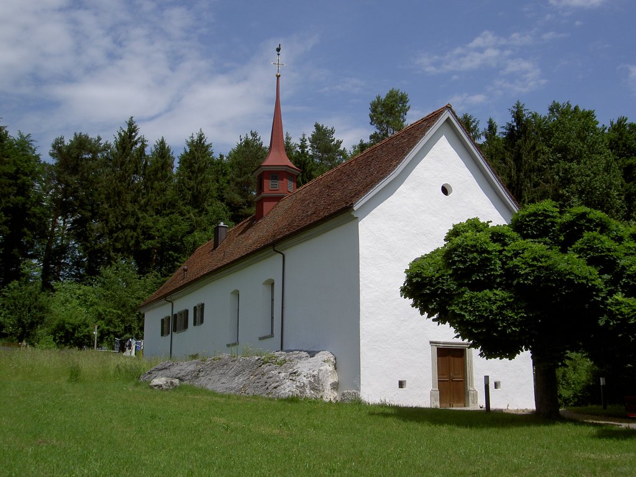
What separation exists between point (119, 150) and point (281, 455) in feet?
150

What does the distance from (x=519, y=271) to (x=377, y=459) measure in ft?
16.5

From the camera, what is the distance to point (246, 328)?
22266 millimetres

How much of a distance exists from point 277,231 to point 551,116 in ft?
91.0

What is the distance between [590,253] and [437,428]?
4.24m

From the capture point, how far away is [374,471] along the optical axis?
7.41 metres

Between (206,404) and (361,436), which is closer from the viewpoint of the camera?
(361,436)

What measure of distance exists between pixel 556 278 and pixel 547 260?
37 cm

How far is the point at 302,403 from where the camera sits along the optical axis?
14.2 metres

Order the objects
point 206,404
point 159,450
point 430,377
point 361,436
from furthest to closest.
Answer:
point 430,377, point 206,404, point 361,436, point 159,450

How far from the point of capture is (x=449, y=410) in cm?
1423

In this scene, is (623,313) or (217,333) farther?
(217,333)

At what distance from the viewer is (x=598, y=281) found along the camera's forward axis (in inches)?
430

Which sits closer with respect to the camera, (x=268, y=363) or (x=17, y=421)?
(x=17, y=421)

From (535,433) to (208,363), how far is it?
11.2m

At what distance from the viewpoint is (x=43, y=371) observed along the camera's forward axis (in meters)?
19.0

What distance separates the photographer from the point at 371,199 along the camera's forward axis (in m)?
17.0

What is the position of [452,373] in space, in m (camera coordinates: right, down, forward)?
(3.68, 3.70, 17.41)

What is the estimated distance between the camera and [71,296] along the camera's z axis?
4484 cm

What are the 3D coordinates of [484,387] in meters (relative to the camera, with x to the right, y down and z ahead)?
(4.72, 4.24, 18.03)

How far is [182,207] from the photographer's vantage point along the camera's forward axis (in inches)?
1950

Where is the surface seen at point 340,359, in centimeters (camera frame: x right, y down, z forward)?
(57, 315, 1656)

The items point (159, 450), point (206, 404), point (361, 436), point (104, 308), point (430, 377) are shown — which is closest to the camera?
point (159, 450)
